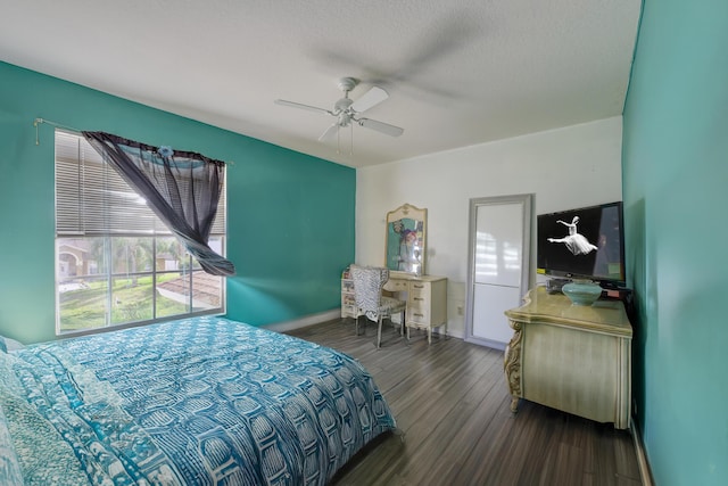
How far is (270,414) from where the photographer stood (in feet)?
4.11

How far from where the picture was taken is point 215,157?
3.28 m

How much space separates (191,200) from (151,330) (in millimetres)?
1318

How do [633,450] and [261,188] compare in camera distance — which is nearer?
[633,450]

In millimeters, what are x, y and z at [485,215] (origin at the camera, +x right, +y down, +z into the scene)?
(1564, -352, 3715)

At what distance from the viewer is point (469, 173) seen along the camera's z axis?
3867 mm

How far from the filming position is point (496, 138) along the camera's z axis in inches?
140

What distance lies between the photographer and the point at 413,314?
3896 mm

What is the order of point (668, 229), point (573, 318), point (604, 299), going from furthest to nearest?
point (604, 299) > point (573, 318) > point (668, 229)

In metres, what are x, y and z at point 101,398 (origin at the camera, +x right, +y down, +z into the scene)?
(-1.18, 0.70, 1.29)

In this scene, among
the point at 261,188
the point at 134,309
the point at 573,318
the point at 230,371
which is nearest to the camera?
the point at 230,371

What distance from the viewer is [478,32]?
69.2 inches

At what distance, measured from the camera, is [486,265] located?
3.69 metres

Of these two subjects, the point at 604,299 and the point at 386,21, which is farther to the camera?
the point at 604,299

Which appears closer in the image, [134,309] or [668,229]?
[668,229]

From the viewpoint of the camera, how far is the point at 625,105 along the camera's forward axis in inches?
103

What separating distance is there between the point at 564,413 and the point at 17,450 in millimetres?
2994

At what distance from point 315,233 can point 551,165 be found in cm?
317

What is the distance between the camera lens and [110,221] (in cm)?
261

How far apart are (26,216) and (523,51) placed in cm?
384

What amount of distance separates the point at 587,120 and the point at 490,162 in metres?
1.01

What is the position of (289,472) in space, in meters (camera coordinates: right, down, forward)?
(-0.31, 0.96, 1.21)

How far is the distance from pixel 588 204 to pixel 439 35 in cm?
245
